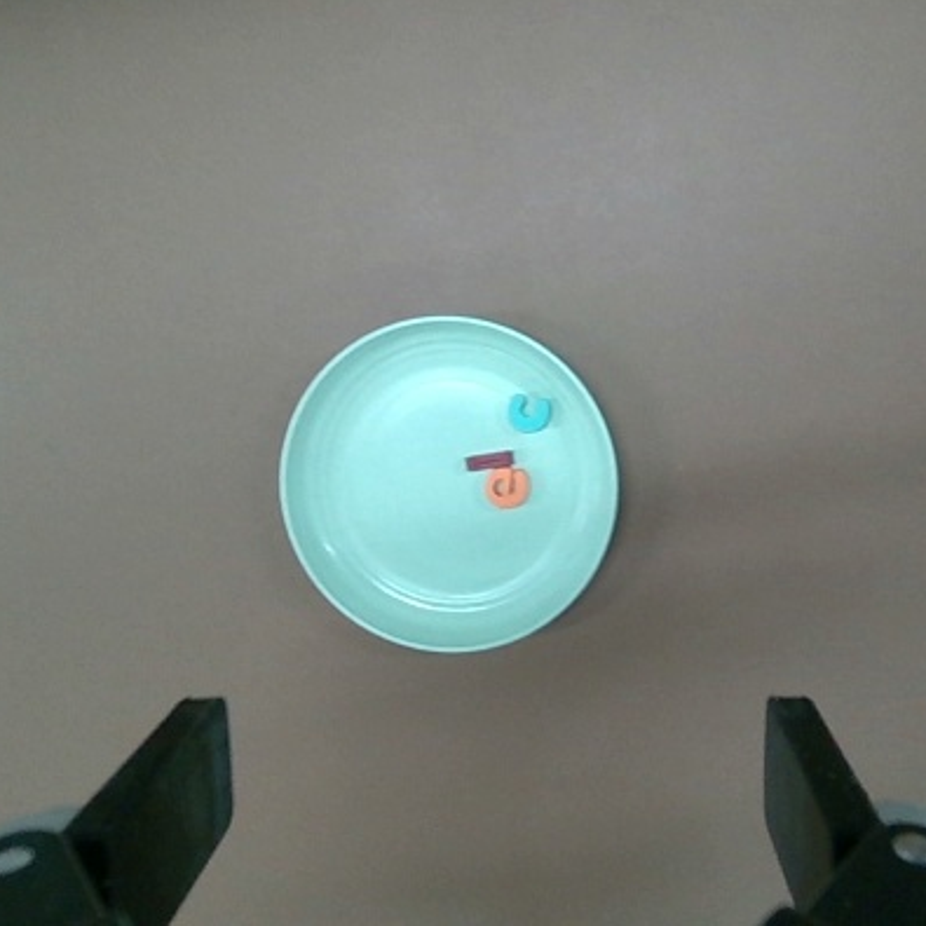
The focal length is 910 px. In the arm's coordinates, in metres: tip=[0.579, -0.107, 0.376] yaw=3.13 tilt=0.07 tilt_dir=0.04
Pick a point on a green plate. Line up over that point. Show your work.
Green plate: pixel (448, 561)
Spot straight below the gripper: (583, 423)
Offset right in the picture ≈ -0.082 m
Offset up in the picture ≈ -0.084 m
Picture right, in the arm's axes = (cos(yaw), sin(yaw)) = (cos(3.13), sin(3.13)) = (-1.000, 0.012)
Picture up, in the arm's axes = (-sin(yaw), cos(yaw)) = (-0.012, -1.000)
Move = offset right × picture right + offset up × picture up = -0.082 × (-1.000, 0.012) + (-0.084) × (-0.012, -1.000) = (0.083, 0.083) m
New position = tip + move = (0.579, -0.107) + (0.083, 0.083) = (0.662, -0.024) m
Distance to move = √(0.083² + 0.083²) = 0.117 m
Lined up to begin with (within 0.02 m)? 0.117 ≥ 0.02, so no
